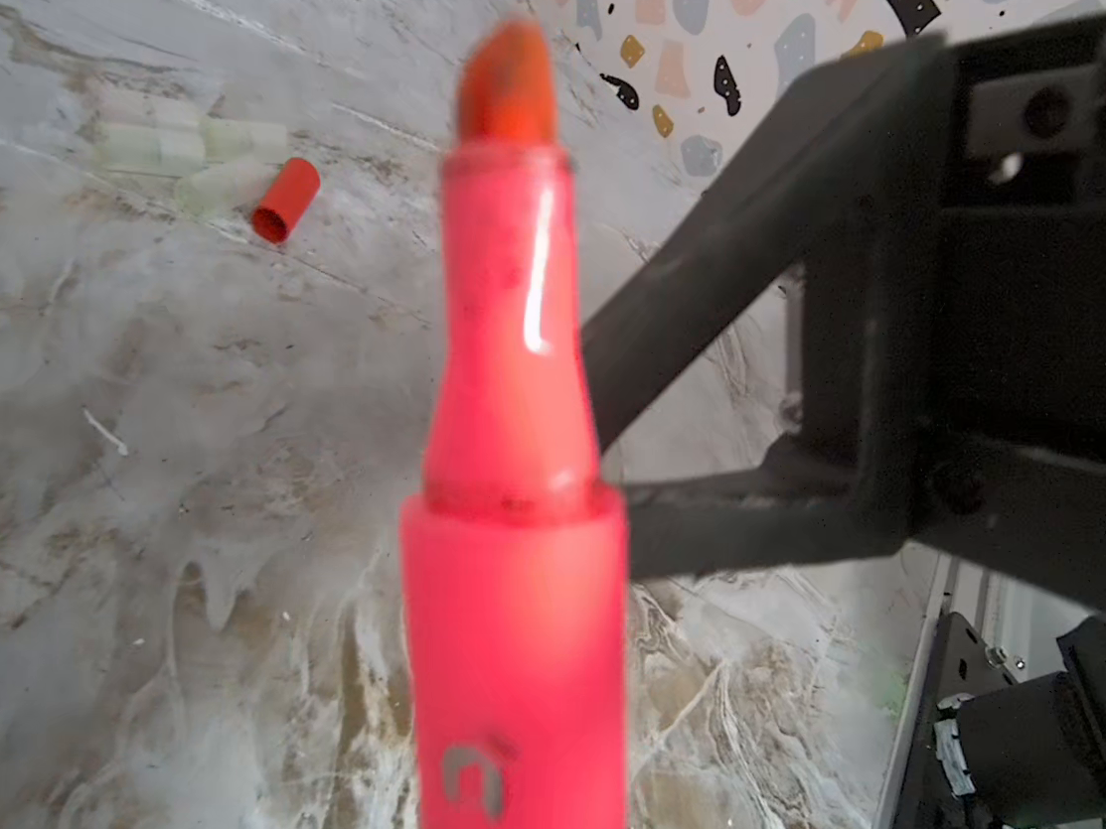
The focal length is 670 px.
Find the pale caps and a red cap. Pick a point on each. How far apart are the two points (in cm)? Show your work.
Pale caps: pixel (179, 150), depth ≈ 27.6 cm
Red cap: pixel (285, 200), depth ≈ 27.8 cm
Gap across the image ≈ 4.7 cm
Depth gap = 27.8 − 27.6 = 0.2 cm
Distance = √(gap across the image² + depth gap²) = √(4.7² + 0.2²) = 4.7 cm
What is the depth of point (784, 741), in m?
0.307
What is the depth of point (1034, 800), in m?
0.323
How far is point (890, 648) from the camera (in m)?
0.390
